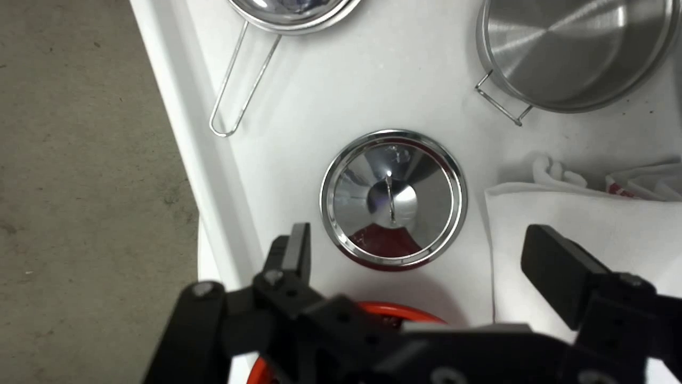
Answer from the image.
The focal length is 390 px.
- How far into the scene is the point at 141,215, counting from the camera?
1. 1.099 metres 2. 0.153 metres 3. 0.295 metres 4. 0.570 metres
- 1
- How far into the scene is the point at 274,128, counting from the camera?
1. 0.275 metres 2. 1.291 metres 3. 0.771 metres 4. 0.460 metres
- 1
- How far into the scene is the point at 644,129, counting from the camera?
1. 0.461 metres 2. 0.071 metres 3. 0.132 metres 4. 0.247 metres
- 4
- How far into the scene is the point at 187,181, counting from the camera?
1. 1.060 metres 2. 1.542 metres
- 1
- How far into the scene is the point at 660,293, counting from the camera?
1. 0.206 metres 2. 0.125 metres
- 1
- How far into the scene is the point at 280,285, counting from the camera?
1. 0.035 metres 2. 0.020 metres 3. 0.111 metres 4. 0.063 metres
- 3
